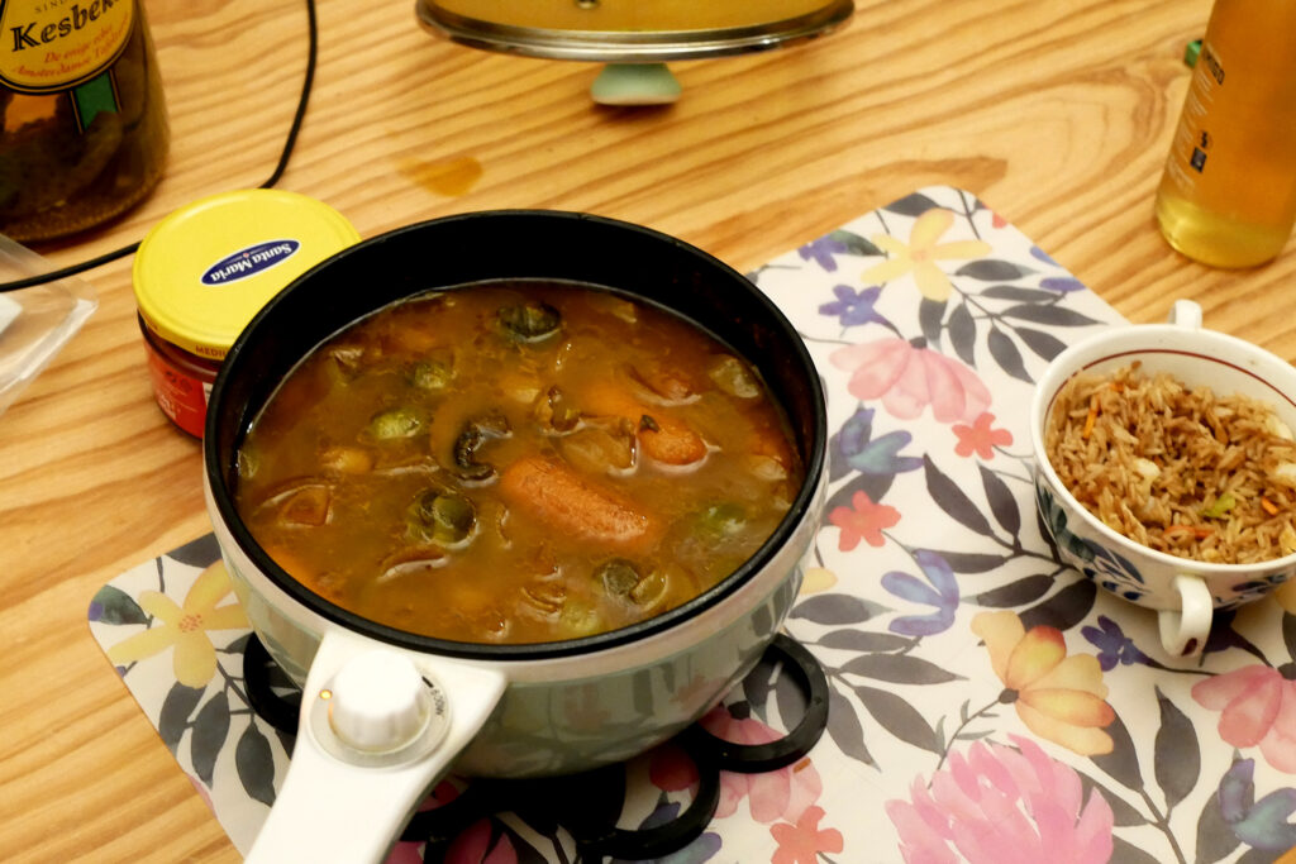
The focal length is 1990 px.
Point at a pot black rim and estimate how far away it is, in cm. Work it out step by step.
Pixel: (520, 649)
Edges: (209, 483), (825, 447)
Span in the image = √((825 − 209)² + (483 − 447)²) = 617 px
Real span ≈ 18.8 cm
Distance = focal length × real span ÷ span in the image = 1990 × 18.8 ÷ 617 = 60.6 cm
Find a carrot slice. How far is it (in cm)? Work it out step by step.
Pixel: (575, 504)
Edges: (501, 473), (656, 538)
Span in the image = √((656 − 501)² + (538 − 473)²) = 168 px
Real span ≈ 5.7 cm
Distance = focal length × real span ÷ span in the image = 1990 × 5.7 ÷ 168 = 67.5 cm
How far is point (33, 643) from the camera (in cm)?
72.4
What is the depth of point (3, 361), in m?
0.806
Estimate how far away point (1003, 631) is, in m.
0.737
